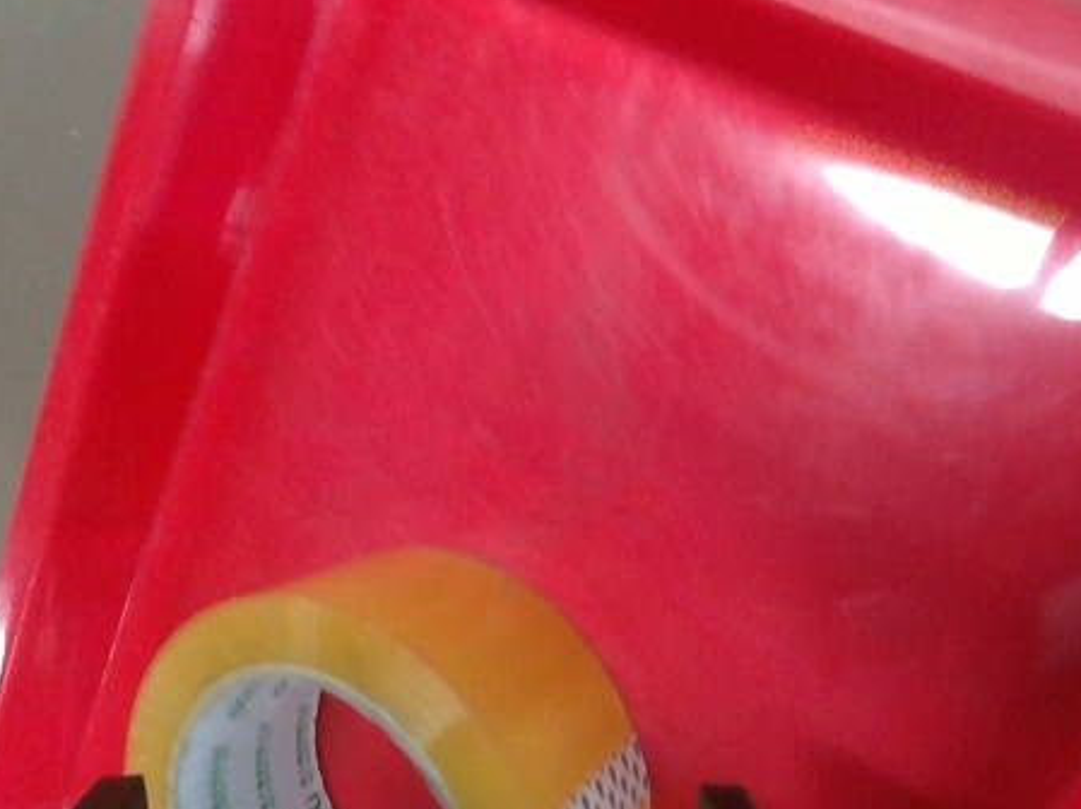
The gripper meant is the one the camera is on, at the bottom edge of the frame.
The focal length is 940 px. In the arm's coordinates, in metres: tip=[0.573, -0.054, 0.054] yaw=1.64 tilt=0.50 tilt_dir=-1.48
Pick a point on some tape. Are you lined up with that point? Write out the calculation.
Tape: pixel (436, 656)
Going straight down, the gripper lands at: (450, 789)
Error right in the picture ≈ -0.006 m
Error up in the picture ≈ 0.023 m
Picture right, in the arm's axes = (cos(yaw), sin(yaw)) = (cos(1.64), sin(1.64)) = (-0.069, 0.998)
Picture up, in the arm's axes = (-sin(yaw), cos(yaw)) = (-0.998, -0.069)
Move = error right × picture right + error up × picture up = -0.006 × (-0.069, 0.998) + 0.023 × (-0.998, -0.069) = (-0.023, -0.008) m
Target = tip + move = (0.573, -0.054) + (-0.023, -0.008) = (0.550, -0.062) m
Length of the move = √((-0.023)² + (-0.008)²) = 0.024 m
Lined up (within 0.02 m)? 0.024 ≥ 0.02, so no
